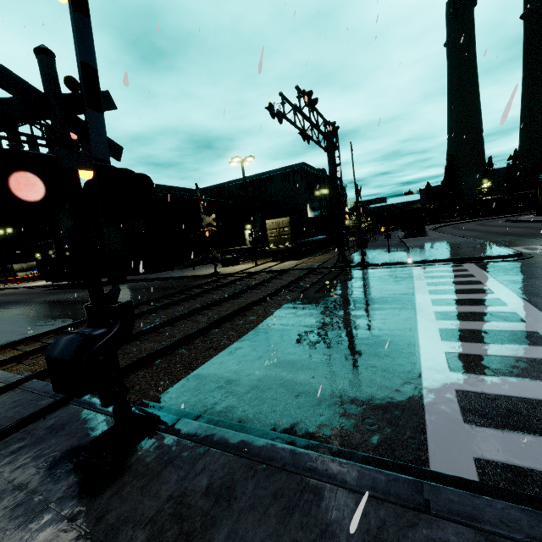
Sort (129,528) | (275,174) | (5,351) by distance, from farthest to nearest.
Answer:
(275,174) > (5,351) > (129,528)

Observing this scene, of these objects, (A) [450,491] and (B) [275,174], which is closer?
(A) [450,491]

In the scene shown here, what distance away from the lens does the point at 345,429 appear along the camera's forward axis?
3.85 meters

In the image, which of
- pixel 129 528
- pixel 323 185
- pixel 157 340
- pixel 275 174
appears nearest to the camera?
pixel 129 528

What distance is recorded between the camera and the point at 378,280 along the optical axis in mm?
13289

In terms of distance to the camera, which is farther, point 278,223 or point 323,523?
point 278,223

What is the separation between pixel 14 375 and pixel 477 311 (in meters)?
12.2

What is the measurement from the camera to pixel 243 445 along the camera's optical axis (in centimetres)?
341

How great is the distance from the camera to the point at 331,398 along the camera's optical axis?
460 centimetres

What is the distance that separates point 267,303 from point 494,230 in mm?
34284

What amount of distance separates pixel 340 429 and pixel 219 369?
3158 millimetres

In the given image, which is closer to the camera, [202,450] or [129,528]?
[129,528]

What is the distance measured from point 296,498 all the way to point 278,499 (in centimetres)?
19

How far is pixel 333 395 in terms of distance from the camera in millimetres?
4664

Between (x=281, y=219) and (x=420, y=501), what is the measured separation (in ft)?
81.9

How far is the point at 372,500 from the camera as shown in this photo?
2555 mm

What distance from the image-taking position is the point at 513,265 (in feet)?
41.8

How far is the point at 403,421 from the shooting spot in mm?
3867

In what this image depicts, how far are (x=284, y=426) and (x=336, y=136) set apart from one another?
61.4 ft

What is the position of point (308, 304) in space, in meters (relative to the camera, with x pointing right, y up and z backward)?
(1.48, -1.32, -10.66)

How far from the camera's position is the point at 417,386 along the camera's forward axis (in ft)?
15.1

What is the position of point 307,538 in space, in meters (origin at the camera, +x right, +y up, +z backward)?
(0.31, -2.28, -2.32)

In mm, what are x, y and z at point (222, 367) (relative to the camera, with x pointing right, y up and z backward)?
(-1129, -2229, -6285)
